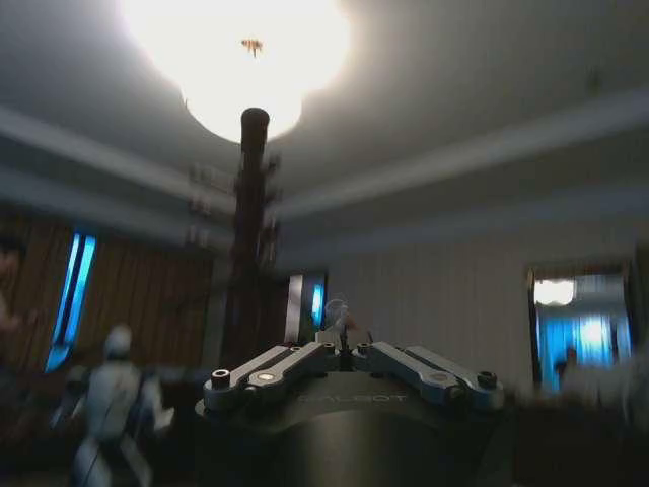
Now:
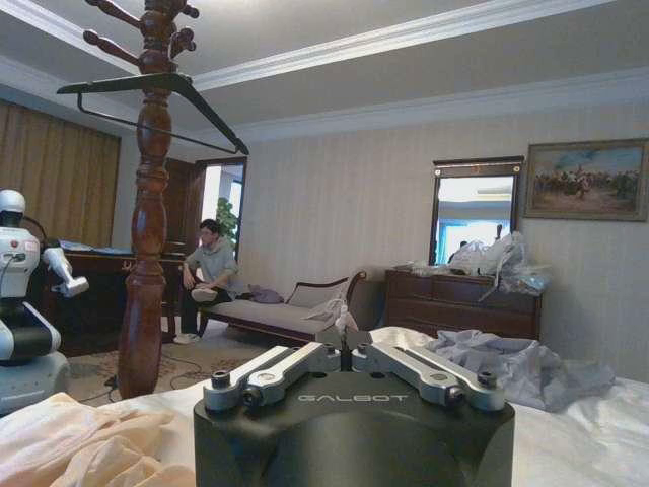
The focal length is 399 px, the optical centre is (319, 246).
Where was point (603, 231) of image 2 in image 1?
out of view
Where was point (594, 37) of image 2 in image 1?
out of view
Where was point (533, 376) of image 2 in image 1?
out of view
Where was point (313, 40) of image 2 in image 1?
[386, 171]
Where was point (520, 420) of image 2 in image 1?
out of view
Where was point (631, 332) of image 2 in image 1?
out of view
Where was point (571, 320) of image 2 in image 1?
out of view
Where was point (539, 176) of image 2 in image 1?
out of view
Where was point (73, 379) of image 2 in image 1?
out of view
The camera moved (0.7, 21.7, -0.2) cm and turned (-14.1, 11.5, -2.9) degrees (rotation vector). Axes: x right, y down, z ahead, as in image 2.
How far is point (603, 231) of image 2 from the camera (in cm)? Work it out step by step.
Match in image 1: out of view, so can't triangulate
Estimated depth ≈ 296.2 cm
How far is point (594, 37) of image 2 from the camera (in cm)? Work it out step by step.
Match in image 1: out of view, so can't triangulate
Estimated depth ≈ 254.6 cm
